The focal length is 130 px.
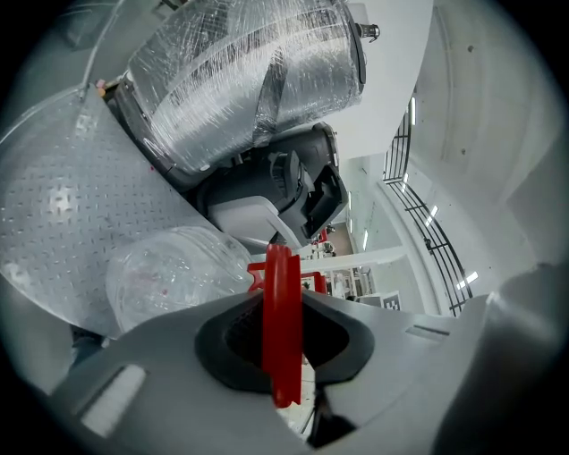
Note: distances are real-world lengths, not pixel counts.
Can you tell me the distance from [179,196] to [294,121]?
60.6 centimetres

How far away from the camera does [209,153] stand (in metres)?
0.469

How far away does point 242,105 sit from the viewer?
32.5 cm

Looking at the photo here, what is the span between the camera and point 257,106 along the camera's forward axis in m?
0.339

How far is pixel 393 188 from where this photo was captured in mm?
3630

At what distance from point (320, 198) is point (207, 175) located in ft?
2.213

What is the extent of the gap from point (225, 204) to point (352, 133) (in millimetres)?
1959

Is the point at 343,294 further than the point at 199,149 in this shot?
Yes

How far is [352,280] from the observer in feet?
8.307

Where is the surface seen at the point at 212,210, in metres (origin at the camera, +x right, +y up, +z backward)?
(-0.402, 0.095, -0.699)

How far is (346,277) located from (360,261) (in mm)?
529

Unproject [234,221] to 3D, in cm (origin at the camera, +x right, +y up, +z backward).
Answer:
(-27.5, 3.5, -72.1)

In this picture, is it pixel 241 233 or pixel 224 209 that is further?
pixel 241 233

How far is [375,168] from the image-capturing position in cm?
333.8

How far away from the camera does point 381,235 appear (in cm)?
383.9

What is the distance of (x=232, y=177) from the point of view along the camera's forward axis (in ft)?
2.312

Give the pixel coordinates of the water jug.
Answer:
(172, 276)

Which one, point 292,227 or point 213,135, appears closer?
point 213,135
